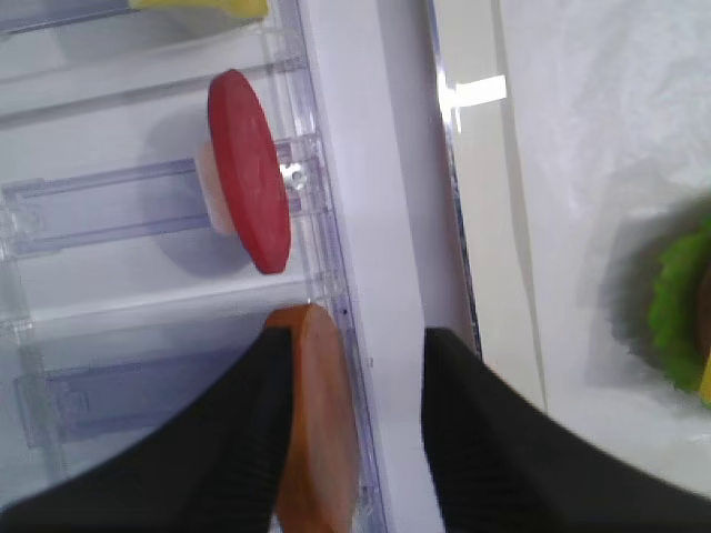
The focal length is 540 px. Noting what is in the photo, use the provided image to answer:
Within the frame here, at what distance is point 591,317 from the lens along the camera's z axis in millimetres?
268

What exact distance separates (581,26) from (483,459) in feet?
0.764

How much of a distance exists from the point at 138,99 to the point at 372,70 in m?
0.115

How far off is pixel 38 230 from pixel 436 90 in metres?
0.213

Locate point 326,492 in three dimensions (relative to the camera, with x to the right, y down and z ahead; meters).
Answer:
(-0.011, 0.088, 0.191)

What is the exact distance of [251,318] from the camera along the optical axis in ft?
0.923

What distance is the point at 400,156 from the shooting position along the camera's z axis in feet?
0.867

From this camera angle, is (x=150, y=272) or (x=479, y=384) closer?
(x=479, y=384)

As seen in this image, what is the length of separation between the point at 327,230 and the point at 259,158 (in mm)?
63

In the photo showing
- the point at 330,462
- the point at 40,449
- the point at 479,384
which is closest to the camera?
the point at 479,384

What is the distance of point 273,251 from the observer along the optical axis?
0.724 ft

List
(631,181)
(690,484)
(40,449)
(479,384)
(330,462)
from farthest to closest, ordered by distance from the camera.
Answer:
1. (40,449)
2. (690,484)
3. (631,181)
4. (330,462)
5. (479,384)

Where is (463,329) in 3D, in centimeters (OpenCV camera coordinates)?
(5.4, 4.5, 27.5)

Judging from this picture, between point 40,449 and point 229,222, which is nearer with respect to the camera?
point 229,222

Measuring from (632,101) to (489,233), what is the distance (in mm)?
88

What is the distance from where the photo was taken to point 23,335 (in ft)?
0.953

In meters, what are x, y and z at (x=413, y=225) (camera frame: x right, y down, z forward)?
(0.028, -0.007, 0.269)

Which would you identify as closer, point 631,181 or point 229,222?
point 229,222

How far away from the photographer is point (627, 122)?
254 millimetres

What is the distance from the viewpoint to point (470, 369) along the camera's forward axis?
3.81 inches

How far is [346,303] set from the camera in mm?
275

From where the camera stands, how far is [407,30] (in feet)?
0.840

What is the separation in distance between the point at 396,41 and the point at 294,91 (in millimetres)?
53
